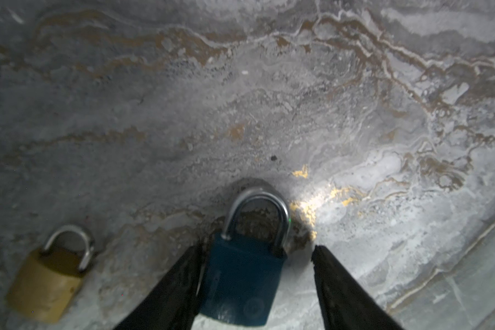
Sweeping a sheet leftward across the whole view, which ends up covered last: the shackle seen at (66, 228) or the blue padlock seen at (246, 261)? the shackle
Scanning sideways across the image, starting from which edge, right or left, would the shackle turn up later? right
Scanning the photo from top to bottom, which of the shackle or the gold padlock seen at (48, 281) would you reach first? the shackle
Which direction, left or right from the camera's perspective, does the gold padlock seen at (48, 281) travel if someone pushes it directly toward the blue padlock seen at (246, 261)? right
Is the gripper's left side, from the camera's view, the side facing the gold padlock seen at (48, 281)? yes
